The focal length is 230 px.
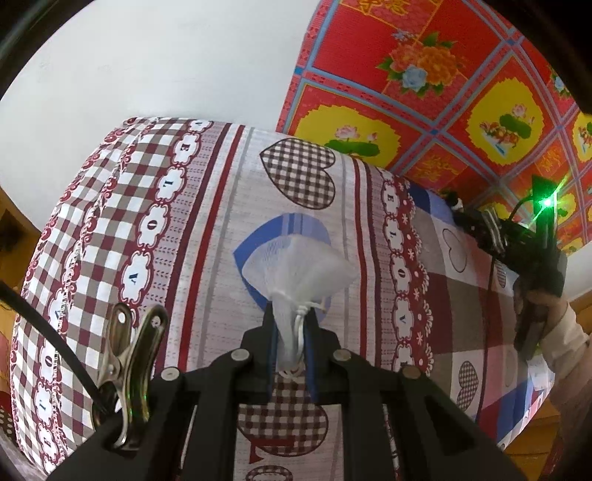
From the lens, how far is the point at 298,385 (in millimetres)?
123

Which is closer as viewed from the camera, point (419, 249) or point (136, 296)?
point (136, 296)

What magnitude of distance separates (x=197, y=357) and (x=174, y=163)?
0.150 metres

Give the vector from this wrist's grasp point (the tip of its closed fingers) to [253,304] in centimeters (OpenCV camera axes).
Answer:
(-2.0, -0.3, 0.7)

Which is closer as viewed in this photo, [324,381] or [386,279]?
[324,381]

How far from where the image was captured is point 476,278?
0.687 ft

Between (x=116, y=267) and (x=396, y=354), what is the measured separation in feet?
0.689

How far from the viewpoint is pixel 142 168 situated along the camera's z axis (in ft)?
0.506

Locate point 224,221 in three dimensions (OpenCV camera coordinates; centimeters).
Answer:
(-4.4, -2.2, 15.5)

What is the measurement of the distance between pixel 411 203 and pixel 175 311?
0.240m

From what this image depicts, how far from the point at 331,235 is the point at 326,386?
0.124 meters

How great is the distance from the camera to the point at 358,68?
0.131m

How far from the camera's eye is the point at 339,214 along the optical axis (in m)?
0.184

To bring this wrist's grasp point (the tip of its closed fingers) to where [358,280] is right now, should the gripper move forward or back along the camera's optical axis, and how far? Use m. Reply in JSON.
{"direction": "forward", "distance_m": 0.033}

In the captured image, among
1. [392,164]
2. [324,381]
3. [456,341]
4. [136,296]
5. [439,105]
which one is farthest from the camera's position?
[392,164]

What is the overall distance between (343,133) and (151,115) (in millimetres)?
210

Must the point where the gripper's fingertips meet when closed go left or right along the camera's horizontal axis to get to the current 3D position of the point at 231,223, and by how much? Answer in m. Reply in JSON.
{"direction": "left", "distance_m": 0.038}

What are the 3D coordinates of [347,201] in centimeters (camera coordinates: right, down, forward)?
(5.4, -4.6, 19.2)

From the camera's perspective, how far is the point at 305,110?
181 millimetres

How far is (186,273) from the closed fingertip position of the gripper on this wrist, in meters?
0.067

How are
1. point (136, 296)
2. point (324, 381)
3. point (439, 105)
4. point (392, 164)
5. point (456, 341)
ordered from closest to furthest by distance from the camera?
point (324, 381) < point (136, 296) < point (439, 105) < point (456, 341) < point (392, 164)

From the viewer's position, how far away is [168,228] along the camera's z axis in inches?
5.55

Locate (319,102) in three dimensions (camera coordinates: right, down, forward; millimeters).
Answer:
(29, -135, 170)

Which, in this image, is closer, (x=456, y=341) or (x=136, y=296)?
(x=136, y=296)

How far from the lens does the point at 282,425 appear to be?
11.0 cm

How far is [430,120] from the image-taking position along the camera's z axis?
0.159m

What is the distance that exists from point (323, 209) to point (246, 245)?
71 mm
